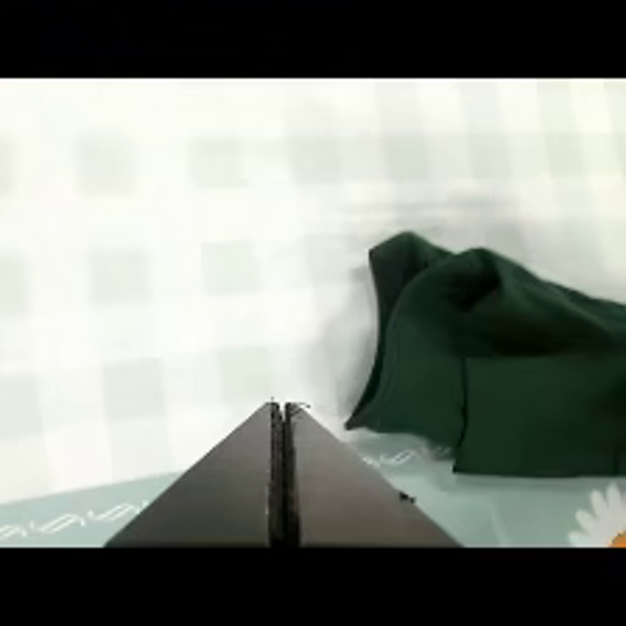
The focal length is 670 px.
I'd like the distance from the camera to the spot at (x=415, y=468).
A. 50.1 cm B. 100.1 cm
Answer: A.
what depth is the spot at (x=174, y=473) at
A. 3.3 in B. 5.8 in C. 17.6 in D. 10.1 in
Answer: C.
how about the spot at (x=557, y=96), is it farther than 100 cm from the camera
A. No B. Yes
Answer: A.
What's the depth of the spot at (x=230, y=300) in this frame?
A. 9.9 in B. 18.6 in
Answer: B.
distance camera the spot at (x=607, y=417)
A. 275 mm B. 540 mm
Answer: B.
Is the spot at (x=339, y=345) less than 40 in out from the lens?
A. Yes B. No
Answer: A.
